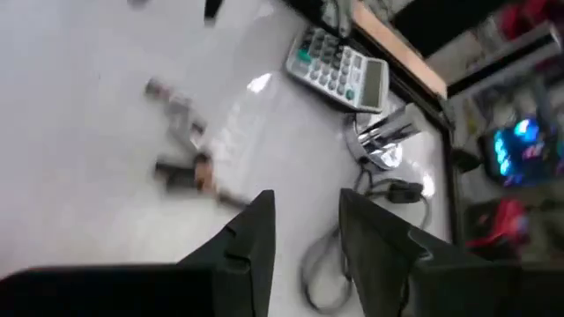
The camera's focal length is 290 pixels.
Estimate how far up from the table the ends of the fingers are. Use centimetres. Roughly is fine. 16
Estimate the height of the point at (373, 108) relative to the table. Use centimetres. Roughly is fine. 4
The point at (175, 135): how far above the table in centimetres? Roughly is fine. 0
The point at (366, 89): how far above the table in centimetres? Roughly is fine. 3
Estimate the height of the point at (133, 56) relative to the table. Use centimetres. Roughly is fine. 0
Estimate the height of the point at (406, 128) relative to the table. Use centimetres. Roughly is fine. 6
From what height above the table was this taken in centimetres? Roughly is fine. 24
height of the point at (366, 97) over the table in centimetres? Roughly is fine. 3
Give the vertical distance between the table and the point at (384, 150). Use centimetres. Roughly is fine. 2
